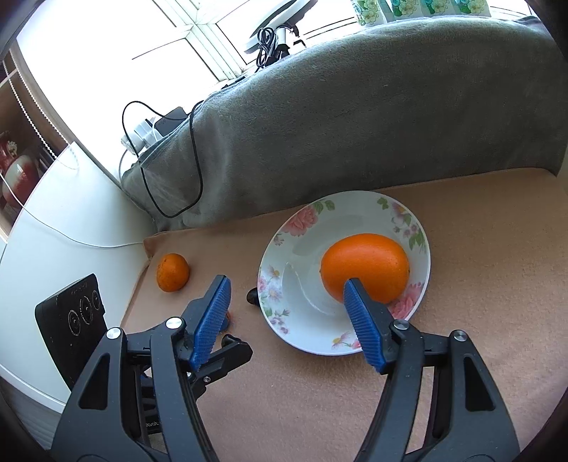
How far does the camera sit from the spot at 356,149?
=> The camera is 20.8 centimetres from the spot at 356,149.
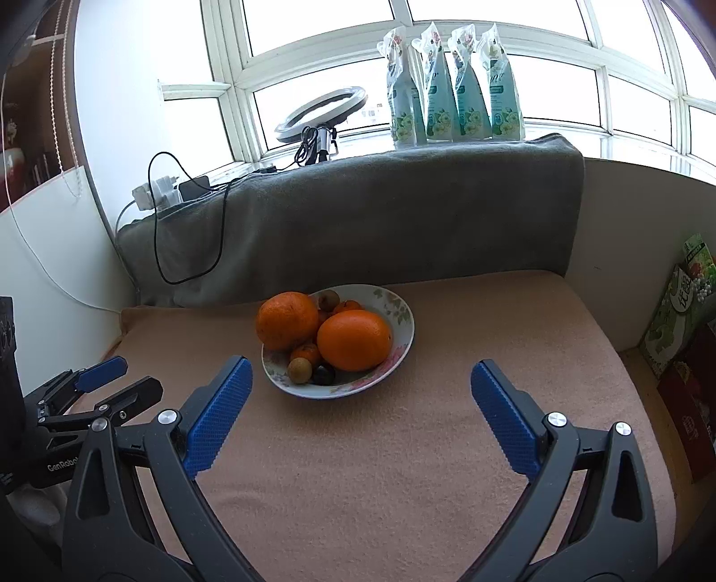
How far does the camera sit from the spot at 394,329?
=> The camera is 30.7 centimetres from the spot at 394,329.
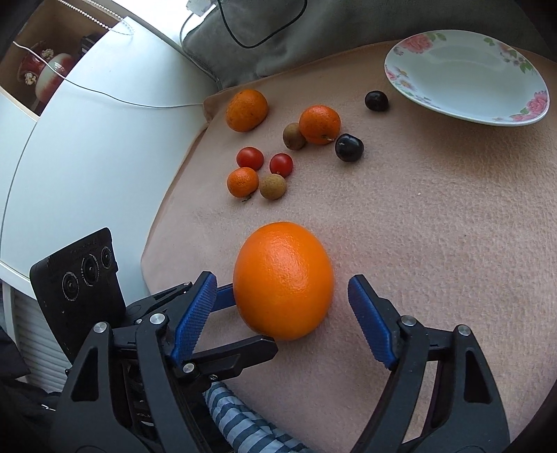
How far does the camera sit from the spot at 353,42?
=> The camera is 20.9 centimetres from the spot at 353,42.
